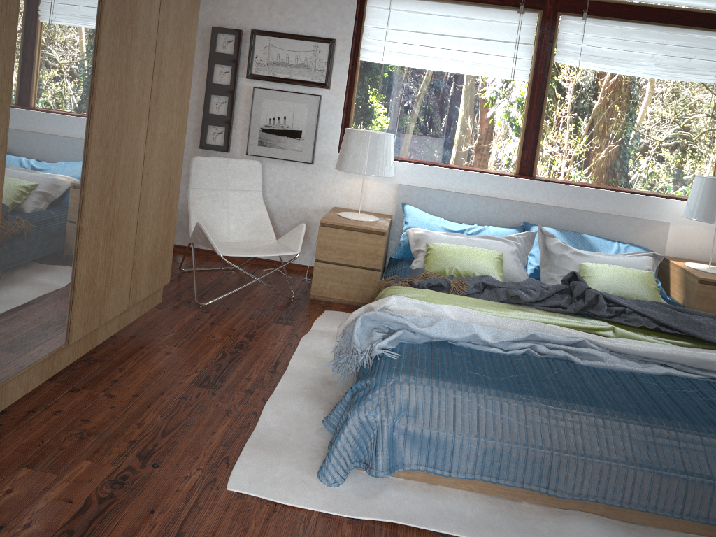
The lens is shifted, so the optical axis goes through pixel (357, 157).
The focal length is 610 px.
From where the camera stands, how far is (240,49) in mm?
4436

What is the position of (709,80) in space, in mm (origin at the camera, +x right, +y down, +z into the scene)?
(2434, -534, 4226)

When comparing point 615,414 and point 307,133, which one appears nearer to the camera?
point 615,414

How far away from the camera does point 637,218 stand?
4.20 metres

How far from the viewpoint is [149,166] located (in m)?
2.71

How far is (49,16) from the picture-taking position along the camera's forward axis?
74.6 inches

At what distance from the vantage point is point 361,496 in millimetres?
1944

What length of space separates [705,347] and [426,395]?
1.51 meters

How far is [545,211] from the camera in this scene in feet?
14.0

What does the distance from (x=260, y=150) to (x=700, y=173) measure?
314 cm

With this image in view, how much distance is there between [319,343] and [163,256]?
35.4 inches

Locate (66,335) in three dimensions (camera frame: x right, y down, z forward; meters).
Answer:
(-1.07, 0.66, 2.25)

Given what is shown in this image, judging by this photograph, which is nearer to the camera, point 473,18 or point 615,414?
point 615,414

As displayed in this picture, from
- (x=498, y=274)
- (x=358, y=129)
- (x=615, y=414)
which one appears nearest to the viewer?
(x=615, y=414)

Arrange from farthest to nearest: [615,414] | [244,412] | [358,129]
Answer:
[358,129], [244,412], [615,414]

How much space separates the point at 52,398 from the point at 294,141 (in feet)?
8.10

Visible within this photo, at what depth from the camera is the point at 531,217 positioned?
428 cm

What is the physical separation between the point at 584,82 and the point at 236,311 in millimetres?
2842

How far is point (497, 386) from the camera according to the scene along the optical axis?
221 centimetres

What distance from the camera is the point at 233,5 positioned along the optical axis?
446 cm

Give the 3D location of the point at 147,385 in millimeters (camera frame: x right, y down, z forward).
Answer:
(-859, 932, 2495)

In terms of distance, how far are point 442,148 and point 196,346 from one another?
231cm

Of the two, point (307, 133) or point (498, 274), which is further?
point (307, 133)
